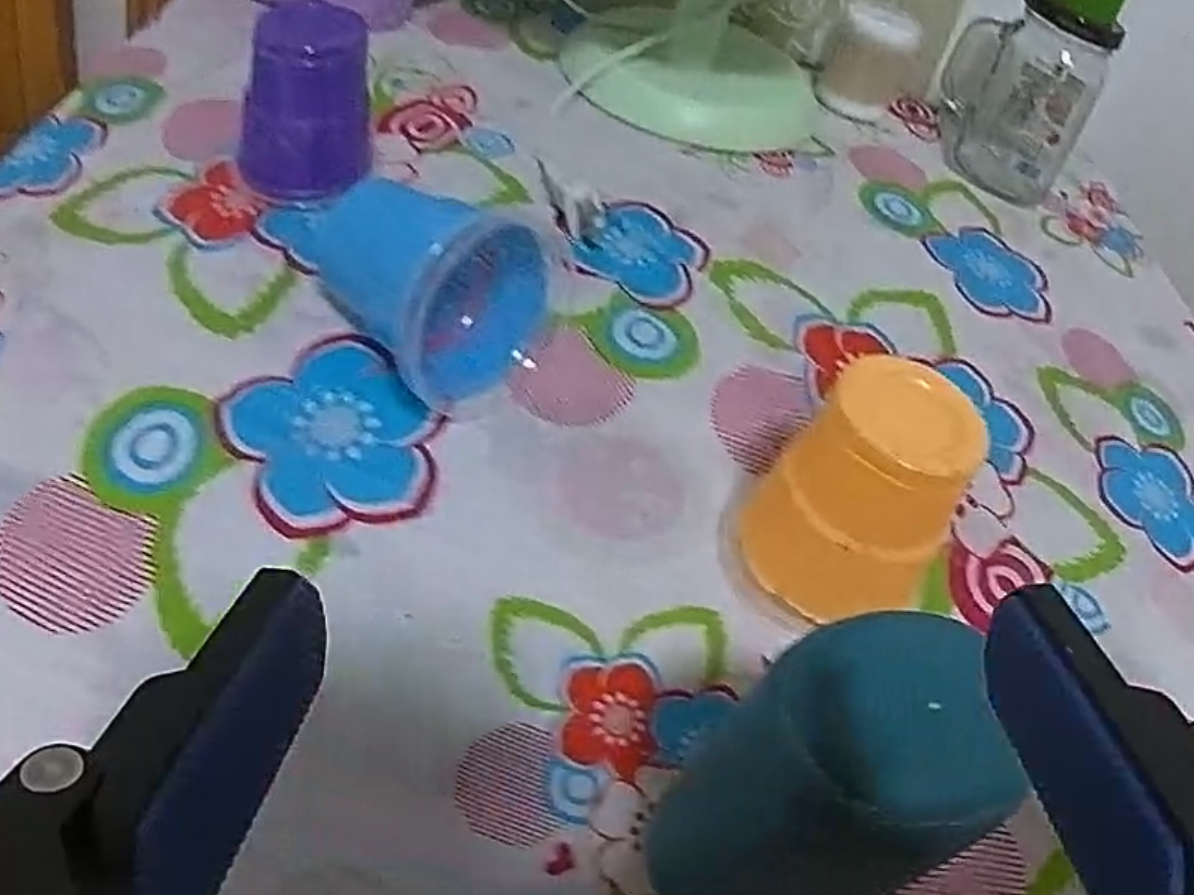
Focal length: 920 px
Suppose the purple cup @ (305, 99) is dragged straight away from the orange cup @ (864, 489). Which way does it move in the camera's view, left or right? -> left
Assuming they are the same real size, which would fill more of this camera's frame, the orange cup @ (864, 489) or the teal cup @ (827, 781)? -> the teal cup
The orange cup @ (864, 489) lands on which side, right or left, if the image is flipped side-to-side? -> left
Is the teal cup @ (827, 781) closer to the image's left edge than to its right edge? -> no
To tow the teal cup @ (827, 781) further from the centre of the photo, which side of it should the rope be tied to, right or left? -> right
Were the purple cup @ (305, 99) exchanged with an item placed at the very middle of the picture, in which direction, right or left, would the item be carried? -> left
